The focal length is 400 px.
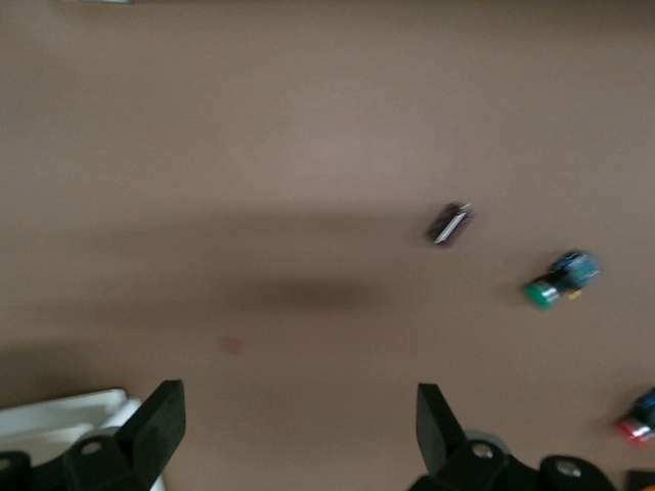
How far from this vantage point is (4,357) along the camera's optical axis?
20.92 inches

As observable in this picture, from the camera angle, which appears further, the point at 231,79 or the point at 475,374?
the point at 475,374

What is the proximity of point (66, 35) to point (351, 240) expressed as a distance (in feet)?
1.37

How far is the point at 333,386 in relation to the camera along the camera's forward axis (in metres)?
0.53

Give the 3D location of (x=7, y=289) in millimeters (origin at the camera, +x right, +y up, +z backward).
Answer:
(-424, -56, -515)

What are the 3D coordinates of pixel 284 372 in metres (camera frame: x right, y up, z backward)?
(-0.061, -0.167, -0.525)

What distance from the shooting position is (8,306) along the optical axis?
519 millimetres

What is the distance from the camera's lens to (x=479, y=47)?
1.484 feet

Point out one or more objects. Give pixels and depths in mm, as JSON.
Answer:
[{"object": "red-capped button", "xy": [637, 425], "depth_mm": 503}, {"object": "green-capped button", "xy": [558, 281], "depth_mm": 472}]

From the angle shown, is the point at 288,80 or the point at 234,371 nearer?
the point at 288,80

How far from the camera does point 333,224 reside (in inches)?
19.32

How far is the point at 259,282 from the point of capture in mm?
506

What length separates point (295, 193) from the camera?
486 mm

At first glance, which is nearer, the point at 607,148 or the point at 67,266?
the point at 607,148

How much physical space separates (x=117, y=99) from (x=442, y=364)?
0.53m

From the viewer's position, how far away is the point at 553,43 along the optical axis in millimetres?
450

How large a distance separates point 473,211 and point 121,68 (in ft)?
1.50

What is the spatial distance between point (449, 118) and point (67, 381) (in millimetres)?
606
